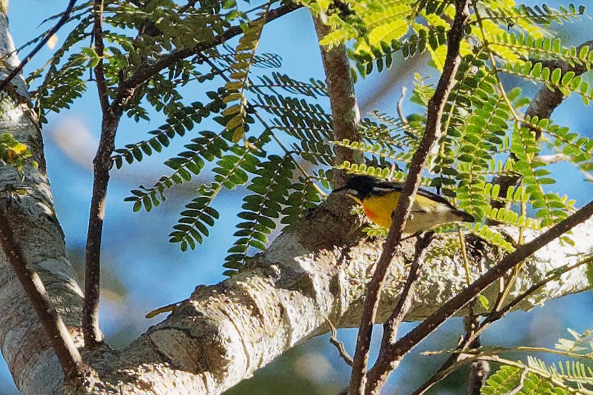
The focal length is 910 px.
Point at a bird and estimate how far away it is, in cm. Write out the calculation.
Pixel: (389, 199)
Opposite edges: (335, 189), (473, 221)
Size in pixels = sqrt((473 - 335)^2 + (221 - 189)^2) = 142 px
True size ≈ 9.2 cm
Distance = focal length * true size / size in pixels = 910 * 9.2 / 142 = 59.0 cm
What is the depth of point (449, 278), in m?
0.60
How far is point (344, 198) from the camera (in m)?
0.60
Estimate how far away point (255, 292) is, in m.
0.53
